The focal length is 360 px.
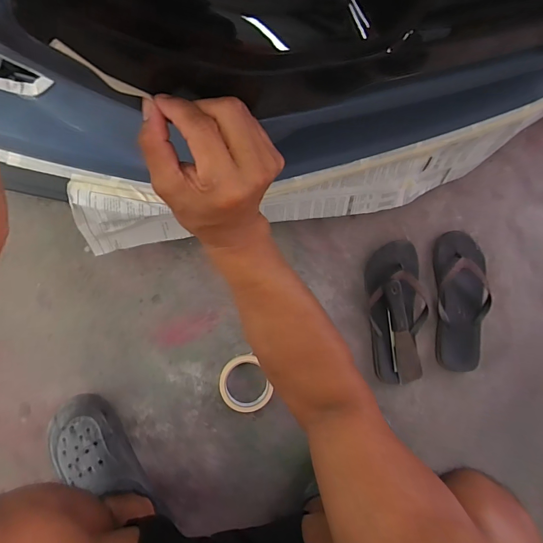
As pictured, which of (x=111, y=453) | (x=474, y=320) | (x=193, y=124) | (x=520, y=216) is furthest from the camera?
(x=520, y=216)

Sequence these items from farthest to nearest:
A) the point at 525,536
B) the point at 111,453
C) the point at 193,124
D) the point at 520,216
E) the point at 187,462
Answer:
1. the point at 520,216
2. the point at 187,462
3. the point at 111,453
4. the point at 525,536
5. the point at 193,124

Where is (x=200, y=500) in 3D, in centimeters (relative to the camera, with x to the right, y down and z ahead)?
(-12.8, 41.2, 65.4)

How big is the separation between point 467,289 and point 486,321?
0.419ft

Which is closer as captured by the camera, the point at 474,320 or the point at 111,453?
the point at 111,453

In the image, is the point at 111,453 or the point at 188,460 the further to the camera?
the point at 188,460

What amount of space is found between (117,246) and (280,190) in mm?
280

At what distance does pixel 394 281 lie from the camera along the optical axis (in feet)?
2.222

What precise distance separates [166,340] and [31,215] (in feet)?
1.067

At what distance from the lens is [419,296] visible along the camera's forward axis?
2.294ft

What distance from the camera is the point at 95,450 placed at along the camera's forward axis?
578 millimetres

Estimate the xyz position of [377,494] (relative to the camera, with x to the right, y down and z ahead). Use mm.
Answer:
(81, 170, 278)

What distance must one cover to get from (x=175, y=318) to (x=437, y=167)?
542 mm

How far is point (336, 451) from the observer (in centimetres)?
30.9

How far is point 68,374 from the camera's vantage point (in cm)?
64.0

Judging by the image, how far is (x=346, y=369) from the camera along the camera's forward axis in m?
0.353

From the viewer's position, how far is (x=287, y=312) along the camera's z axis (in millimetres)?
332

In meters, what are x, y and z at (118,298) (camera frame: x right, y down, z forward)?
(-0.277, 0.048, 0.659)

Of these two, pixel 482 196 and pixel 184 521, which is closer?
pixel 184 521

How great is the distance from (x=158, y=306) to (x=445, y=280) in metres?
0.552

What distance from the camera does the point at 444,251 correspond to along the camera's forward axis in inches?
28.72

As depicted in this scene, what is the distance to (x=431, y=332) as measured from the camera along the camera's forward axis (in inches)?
28.47

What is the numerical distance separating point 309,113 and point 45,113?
30.8cm
